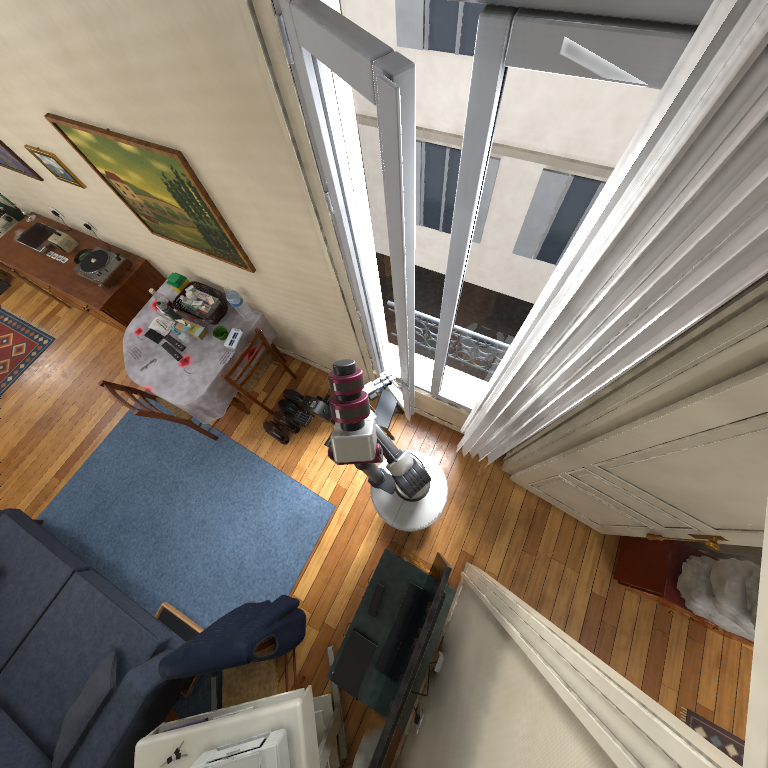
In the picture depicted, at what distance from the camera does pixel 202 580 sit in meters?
2.455

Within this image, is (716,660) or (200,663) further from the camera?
(716,660)

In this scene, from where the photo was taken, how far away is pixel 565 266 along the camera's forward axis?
75.1 centimetres

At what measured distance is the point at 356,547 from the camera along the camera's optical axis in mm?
2455

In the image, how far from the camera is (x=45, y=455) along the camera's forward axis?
297.4 cm

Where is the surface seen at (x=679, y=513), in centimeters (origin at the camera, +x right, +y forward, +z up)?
(130.6, 141.9, -57.2)

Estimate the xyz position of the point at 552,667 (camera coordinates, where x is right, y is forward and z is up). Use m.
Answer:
(0.438, 0.835, -0.738)

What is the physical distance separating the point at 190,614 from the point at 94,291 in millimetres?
2591

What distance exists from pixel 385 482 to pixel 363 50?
1.319 m

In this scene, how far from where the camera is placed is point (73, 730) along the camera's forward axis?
1640 mm

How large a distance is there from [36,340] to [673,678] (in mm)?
6255

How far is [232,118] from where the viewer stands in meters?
1.015

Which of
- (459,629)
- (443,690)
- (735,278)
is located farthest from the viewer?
(459,629)

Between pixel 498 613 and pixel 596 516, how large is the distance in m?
1.209

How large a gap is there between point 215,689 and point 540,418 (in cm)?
274.6

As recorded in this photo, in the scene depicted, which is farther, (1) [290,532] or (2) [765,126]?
(1) [290,532]

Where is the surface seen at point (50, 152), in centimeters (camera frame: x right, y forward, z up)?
(-188.0, 181.0, 130.5)

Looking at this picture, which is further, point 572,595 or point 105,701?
point 572,595

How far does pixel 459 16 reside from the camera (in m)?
4.190

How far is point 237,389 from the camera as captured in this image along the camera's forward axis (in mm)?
2358

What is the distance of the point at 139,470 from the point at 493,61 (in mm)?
3530

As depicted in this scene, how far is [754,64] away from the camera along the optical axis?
0.396 meters

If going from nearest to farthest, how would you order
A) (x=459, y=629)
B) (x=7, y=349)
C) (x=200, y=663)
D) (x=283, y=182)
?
(x=283, y=182) < (x=200, y=663) < (x=459, y=629) < (x=7, y=349)
